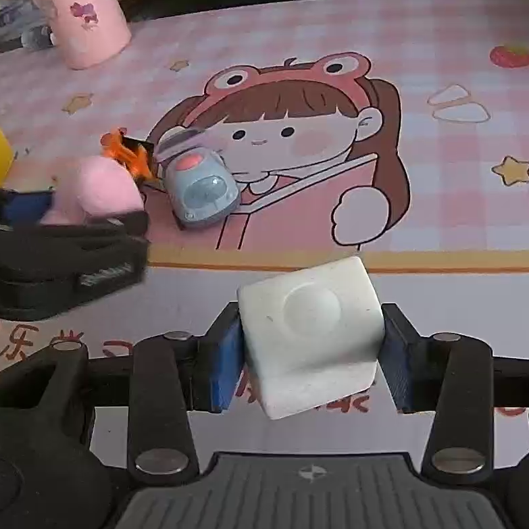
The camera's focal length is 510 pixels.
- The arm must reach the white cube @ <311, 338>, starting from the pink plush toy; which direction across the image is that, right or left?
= right
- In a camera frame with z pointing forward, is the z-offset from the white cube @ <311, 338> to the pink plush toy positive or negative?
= positive
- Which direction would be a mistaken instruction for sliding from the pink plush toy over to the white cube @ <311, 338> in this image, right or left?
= left
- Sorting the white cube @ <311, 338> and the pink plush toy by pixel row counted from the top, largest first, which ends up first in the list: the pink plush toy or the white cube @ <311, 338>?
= the white cube
